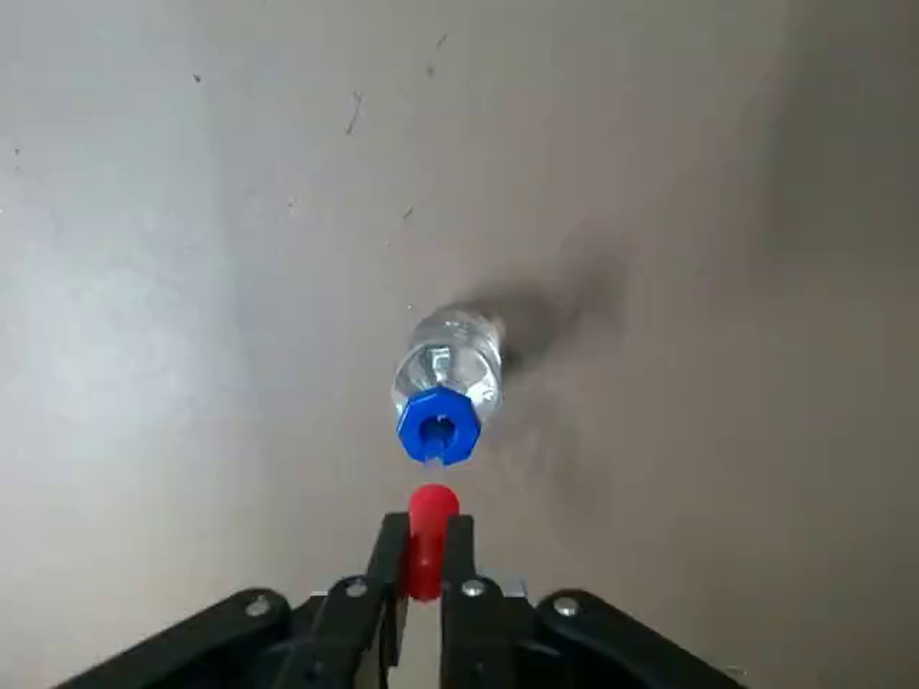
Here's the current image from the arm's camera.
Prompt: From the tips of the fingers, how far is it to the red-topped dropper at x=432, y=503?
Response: The gap between the jaw tips and the red-topped dropper at x=432, y=503 is about 0.011 m.

